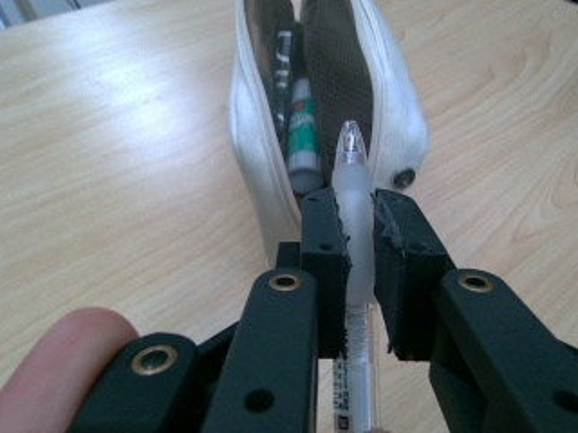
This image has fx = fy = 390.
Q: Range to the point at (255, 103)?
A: I'd say 0.154 m.
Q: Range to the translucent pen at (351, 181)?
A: I'd say 0.118 m.
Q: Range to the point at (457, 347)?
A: I'd say 0.069 m.
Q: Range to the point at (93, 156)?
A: I'd say 0.287 m.
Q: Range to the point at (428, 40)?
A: I'd say 0.382 m.
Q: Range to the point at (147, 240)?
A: I'd say 0.239 m.
